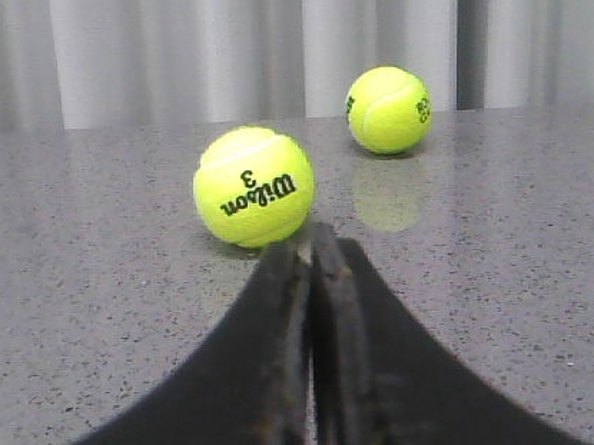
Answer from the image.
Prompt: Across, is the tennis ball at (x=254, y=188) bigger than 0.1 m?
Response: No.

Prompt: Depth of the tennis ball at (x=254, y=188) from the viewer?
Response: 37.2 cm.

